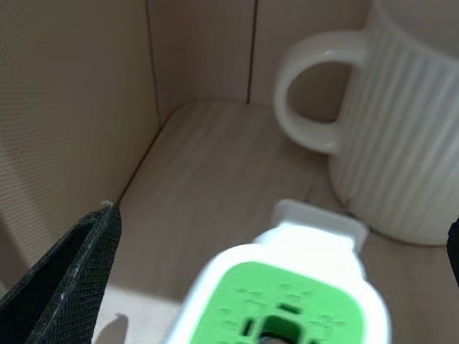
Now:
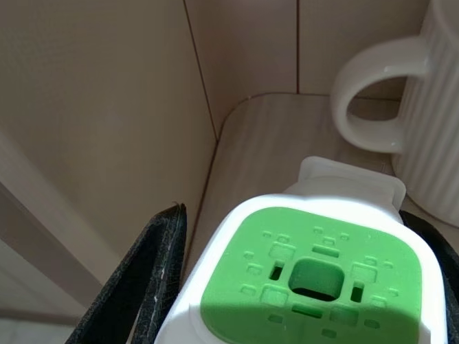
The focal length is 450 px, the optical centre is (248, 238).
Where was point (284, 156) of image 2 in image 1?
[224, 153]
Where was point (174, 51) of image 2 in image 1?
[122, 6]
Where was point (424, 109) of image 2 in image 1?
[361, 102]
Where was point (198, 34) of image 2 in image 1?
[153, 9]
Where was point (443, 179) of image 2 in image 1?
[374, 179]
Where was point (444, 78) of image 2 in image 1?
[380, 65]
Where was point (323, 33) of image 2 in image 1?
[278, 40]
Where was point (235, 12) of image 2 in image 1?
[195, 2]
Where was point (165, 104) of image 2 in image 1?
[102, 50]
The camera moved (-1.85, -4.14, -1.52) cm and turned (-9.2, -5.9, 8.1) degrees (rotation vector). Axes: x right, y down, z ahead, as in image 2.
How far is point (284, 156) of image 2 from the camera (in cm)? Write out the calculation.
In image 1: (224, 153)
Lens distortion: small
With the camera's turn undone = (224, 153) rotated by (9.2, 5.9, -8.1) degrees = (253, 77)
Disparity in y = 77 - 156 = -79 px
Pixels from centre = 77 - 238 = -161 px
Depth = (focal length · move down - pixels from centre · move ahead) / disparity = (450 · (-4.14) - (-161) · (-1.52)) / (-79) = (-1863 - 244.72) / (-79) = -2107.72 / (-79) = 26.7 cm
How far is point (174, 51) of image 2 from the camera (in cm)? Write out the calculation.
In image 1: (122, 6)
Lens distortion: small
With the camera's turn undone = (122, 6) rotated by (9.2, 5.9, -8.1) degrees = (122, -67)
Disparity in y = -67 - 51 = -118 px
Pixels from centre = -67 - 238 = -305 px
Depth = (focal length · move down - pixels from centre · move ahead) / disparity = (450 · (-4.14) - (-305) · (-1.52)) / (-118) = (-1863 - 463.6) / (-118) = -2326.6 / (-118) = 19.7 cm
